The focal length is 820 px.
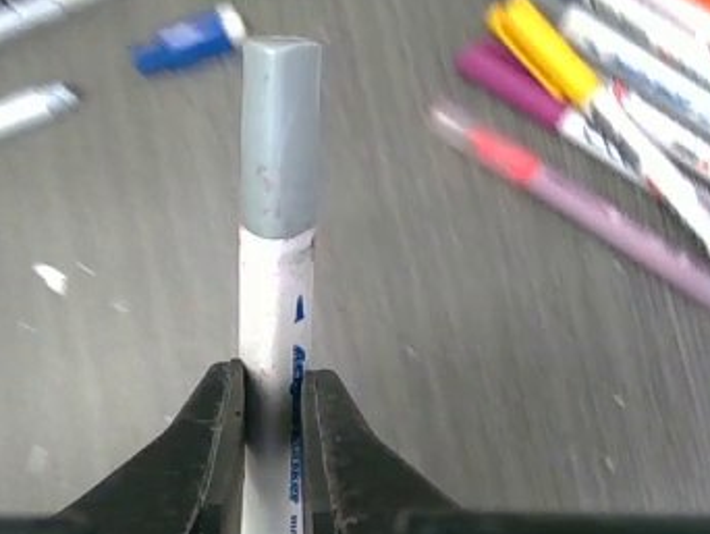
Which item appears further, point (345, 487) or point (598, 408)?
point (598, 408)

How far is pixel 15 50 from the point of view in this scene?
295mm

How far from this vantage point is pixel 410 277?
28.7 cm

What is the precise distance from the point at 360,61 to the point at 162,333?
0.394 ft

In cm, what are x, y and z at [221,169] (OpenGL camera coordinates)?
(-4.8, 3.5, -29.1)

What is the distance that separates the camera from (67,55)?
295mm

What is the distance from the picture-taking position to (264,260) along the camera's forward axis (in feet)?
0.44

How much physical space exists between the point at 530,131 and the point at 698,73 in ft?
0.18

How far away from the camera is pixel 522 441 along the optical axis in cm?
28.1

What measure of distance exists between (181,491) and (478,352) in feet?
0.68

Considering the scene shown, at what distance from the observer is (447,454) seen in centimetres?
28.0

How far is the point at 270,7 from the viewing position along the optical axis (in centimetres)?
29.8

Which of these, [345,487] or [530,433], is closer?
[345,487]

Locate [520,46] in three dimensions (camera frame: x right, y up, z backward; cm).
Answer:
(5.5, 7.3, -28.0)

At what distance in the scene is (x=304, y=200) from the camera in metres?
0.13

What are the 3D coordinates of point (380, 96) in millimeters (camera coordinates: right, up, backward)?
(9, 61, -294)

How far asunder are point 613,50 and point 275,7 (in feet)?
0.39

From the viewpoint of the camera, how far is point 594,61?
29.0cm

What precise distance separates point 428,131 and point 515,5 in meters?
0.05

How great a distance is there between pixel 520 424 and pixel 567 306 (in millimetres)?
44
